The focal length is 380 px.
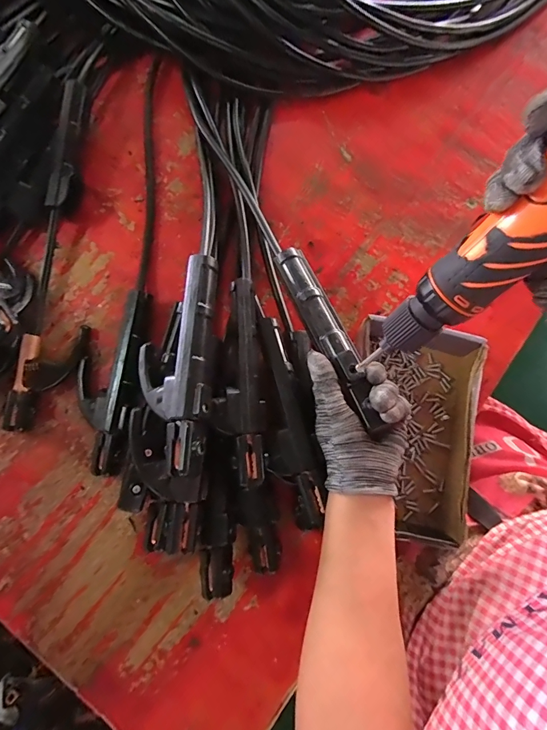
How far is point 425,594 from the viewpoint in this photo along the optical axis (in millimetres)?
355

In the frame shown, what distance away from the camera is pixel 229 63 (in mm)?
466

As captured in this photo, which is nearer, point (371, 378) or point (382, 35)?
point (371, 378)

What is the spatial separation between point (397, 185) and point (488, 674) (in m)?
0.469

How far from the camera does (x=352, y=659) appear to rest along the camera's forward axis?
25.3 centimetres

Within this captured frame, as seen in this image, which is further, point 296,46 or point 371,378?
point 296,46

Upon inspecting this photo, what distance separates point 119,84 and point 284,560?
61.4 centimetres

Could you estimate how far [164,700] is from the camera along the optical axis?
36.0cm

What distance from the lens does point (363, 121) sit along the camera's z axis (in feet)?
1.584

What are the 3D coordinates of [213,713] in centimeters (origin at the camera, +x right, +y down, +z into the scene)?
(-5.7, 33.2, 35.8)

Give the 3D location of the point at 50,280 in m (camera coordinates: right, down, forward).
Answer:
(-0.262, -0.100, 0.441)

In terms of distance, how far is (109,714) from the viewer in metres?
0.353

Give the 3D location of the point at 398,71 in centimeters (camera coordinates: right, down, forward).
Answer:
(15.8, -37.2, 47.6)

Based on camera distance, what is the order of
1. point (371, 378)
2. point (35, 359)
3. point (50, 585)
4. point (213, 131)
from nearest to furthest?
point (371, 378), point (50, 585), point (35, 359), point (213, 131)

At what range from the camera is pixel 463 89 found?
1.597 ft

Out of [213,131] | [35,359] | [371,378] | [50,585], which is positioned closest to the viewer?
[371,378]

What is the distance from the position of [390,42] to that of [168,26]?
0.892 ft

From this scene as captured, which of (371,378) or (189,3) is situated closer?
(371,378)

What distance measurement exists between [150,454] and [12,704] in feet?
1.489

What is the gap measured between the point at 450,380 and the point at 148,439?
0.319 metres

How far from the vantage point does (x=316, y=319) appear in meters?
0.356

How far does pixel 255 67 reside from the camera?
0.469 meters

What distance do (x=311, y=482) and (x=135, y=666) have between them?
25.7 centimetres
